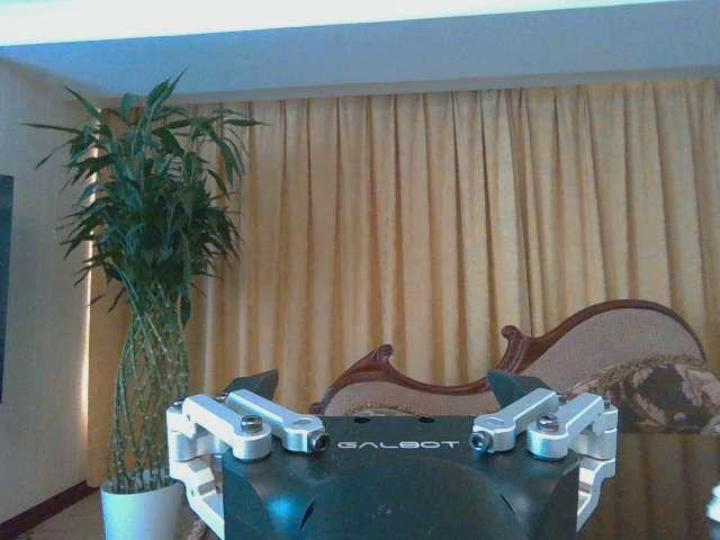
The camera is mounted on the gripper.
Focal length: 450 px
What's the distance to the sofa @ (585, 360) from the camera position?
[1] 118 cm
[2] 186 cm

2

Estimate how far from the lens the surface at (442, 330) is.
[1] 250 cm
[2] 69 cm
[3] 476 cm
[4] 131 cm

1

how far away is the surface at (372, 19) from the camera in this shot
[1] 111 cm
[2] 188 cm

2

